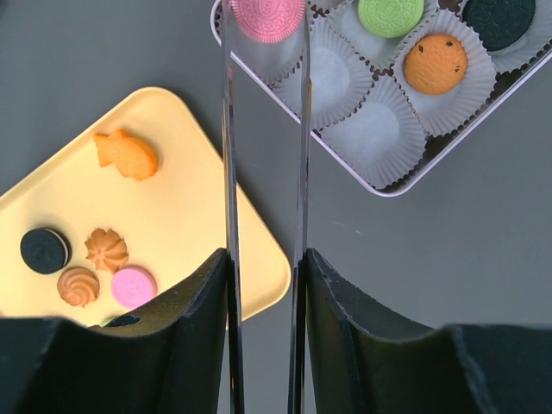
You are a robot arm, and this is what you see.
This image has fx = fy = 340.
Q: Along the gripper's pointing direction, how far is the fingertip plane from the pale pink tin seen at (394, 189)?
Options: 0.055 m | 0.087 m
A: 0.087 m
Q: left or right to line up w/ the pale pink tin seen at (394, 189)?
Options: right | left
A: right
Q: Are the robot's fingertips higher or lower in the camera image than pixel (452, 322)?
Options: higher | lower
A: higher
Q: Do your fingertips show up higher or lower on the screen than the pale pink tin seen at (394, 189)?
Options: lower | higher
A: lower
